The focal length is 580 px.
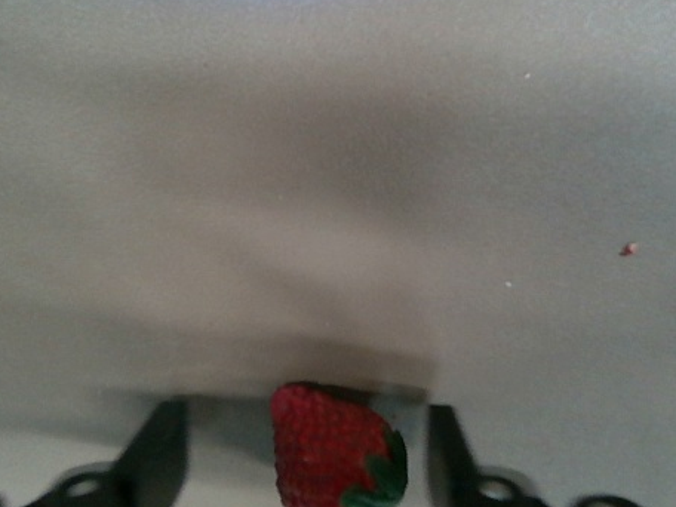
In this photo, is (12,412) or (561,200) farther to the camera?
(12,412)

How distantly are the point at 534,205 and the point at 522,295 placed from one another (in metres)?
0.02

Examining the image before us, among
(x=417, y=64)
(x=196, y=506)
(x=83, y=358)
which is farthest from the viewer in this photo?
(x=196, y=506)

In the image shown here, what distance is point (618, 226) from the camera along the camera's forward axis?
0.14m

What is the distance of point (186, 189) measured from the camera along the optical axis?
134 millimetres

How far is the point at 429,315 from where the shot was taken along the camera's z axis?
148 millimetres

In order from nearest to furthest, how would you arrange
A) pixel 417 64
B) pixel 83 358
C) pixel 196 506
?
pixel 417 64 < pixel 83 358 < pixel 196 506

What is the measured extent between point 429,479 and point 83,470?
9.7 cm

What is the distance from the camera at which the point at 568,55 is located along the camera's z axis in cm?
12.2

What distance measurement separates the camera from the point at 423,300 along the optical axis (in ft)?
0.48

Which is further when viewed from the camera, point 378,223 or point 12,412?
point 12,412

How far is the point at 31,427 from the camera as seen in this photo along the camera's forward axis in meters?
0.16

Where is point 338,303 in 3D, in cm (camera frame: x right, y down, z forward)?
(0.0, 1.2, 14.7)

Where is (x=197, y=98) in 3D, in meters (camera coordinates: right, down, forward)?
(-0.031, -0.034, 0.125)

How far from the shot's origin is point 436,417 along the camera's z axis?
14.6 centimetres

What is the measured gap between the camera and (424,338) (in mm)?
151

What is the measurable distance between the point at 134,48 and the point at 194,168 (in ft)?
0.09

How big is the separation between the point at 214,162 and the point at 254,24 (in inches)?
1.26

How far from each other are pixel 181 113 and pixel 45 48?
0.102 ft

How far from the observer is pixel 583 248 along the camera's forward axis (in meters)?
0.14

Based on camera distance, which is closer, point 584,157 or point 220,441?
point 584,157

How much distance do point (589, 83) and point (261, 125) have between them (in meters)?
0.07

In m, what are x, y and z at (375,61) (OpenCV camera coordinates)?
(0.008, -0.042, 0.123)
